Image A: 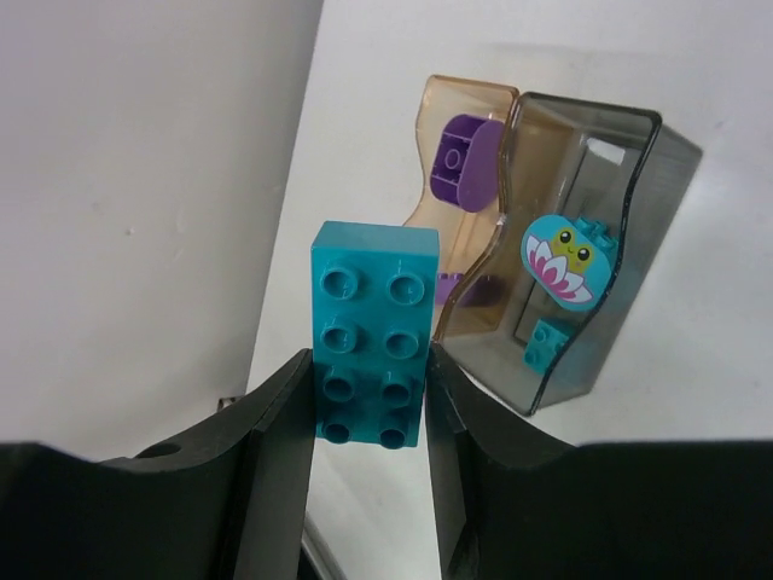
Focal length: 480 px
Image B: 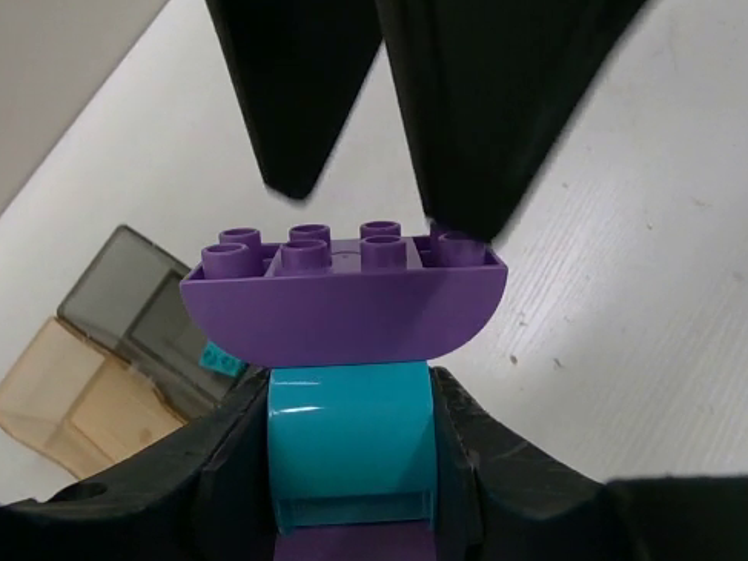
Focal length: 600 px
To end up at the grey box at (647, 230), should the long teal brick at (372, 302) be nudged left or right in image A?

right

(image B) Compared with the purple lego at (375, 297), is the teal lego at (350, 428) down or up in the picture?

down

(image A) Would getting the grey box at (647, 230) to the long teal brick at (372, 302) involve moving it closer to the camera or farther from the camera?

closer

